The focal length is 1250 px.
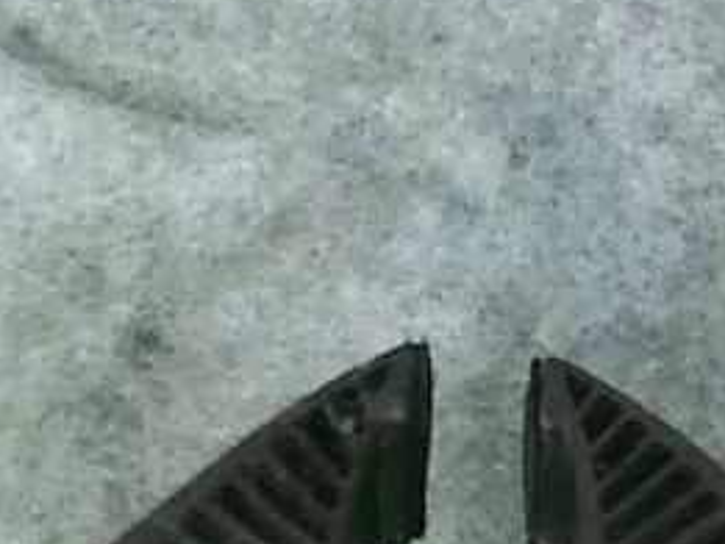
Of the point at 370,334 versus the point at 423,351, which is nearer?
the point at 423,351

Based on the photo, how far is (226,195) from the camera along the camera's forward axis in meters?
0.157

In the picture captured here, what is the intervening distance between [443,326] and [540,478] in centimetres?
3.3

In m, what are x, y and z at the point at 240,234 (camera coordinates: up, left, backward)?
(0.005, 0.015, -0.156)

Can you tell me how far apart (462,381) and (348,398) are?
0.105 feet

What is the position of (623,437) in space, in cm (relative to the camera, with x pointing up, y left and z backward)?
(-1.6, -2.5, -11.8)

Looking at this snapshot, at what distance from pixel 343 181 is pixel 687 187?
43 millimetres

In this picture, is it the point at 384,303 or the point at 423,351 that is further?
the point at 384,303

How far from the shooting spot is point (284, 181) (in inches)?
6.14

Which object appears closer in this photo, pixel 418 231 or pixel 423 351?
pixel 423 351

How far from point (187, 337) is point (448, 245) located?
0.108ft

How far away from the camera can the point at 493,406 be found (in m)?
0.152

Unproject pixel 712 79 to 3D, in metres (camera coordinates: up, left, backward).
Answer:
(0.024, -0.044, -0.153)

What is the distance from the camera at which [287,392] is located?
0.508ft

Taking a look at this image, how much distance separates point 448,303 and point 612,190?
0.97 inches

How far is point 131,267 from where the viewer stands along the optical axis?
0.515 feet

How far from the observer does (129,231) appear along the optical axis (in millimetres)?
157

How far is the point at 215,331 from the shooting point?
0.511ft

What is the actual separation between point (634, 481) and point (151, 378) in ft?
0.216

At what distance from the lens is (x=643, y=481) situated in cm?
11.3

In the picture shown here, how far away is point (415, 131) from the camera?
154 millimetres
